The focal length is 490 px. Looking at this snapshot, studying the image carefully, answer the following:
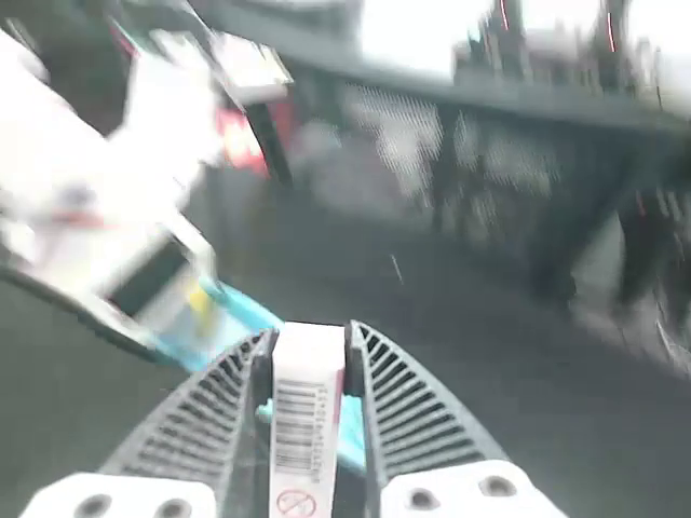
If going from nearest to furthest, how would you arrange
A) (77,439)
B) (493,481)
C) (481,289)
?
(493,481), (77,439), (481,289)

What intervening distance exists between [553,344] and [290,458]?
35.6cm

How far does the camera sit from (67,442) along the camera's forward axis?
0.34m

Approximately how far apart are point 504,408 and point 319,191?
32.4 centimetres

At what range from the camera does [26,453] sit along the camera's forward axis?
335 mm

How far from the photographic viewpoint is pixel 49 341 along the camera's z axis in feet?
1.33

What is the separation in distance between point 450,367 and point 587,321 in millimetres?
148

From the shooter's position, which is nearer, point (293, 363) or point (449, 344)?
point (293, 363)

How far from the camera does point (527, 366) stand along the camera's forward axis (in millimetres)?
415

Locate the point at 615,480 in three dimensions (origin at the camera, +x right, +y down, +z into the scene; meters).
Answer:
(0.185, 0.157, 0.345)

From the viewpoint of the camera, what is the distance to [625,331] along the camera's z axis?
0.45 meters

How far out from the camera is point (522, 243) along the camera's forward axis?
53.3 centimetres

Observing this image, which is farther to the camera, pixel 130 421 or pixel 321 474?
pixel 130 421

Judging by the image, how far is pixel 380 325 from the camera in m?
0.44

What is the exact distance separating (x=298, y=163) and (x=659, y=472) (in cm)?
48.7

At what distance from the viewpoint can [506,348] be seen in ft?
1.40

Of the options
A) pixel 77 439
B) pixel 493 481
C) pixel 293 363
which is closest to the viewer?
pixel 493 481

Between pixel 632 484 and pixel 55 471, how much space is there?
39.8 centimetres

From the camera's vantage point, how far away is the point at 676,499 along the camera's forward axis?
0.34 m

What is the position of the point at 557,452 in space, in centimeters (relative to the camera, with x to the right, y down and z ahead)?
(14.9, 14.2, 35.8)

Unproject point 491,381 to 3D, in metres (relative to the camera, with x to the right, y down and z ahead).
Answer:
(0.113, 0.100, 0.401)

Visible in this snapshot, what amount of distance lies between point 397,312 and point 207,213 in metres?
0.24

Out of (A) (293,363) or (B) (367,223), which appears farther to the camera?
(B) (367,223)
